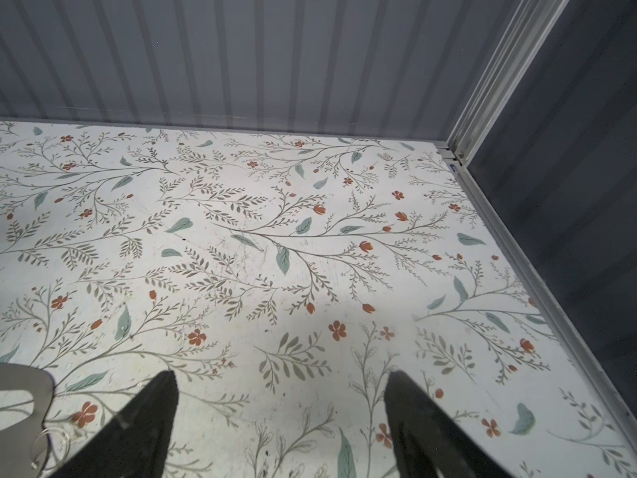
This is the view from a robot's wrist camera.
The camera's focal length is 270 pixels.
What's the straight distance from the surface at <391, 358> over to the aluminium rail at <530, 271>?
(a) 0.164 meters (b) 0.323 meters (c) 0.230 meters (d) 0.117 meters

c

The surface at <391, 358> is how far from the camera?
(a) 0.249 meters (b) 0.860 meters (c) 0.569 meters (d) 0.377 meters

a

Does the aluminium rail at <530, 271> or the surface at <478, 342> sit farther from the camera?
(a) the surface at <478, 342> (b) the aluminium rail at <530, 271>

b

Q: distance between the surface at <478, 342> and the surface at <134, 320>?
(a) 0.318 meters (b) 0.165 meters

a

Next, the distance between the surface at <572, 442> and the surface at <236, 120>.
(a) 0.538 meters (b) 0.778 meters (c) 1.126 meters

a

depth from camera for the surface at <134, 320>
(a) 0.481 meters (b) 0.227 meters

b

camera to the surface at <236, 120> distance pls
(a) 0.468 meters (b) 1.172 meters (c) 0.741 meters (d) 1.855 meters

a

